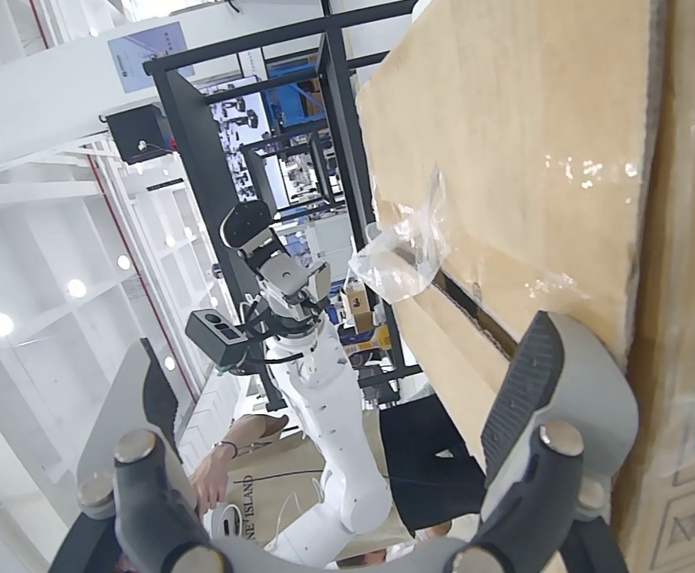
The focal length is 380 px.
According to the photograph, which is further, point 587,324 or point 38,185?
point 38,185

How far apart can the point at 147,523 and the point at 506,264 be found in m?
0.116

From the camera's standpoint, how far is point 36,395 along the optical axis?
148.23 inches

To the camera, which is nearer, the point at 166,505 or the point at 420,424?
the point at 166,505

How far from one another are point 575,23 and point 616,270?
49mm

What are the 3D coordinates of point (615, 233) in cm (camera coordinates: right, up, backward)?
(5.4, 1.0, -7.4)

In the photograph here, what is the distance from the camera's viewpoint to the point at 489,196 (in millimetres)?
126

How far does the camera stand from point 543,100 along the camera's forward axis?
0.279 feet

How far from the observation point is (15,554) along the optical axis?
10.638ft

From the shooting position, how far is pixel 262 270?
1.395 feet

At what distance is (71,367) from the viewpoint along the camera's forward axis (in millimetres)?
4190

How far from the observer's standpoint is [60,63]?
3313mm

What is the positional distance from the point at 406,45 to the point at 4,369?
4.813 m

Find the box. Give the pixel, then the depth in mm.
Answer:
[531, 138], 95 mm

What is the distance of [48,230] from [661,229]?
538.7cm

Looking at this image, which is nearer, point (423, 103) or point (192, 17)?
point (423, 103)

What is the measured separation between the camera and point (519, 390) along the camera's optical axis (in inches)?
3.39

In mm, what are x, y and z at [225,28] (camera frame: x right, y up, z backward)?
(-1293, 2677, -3961)
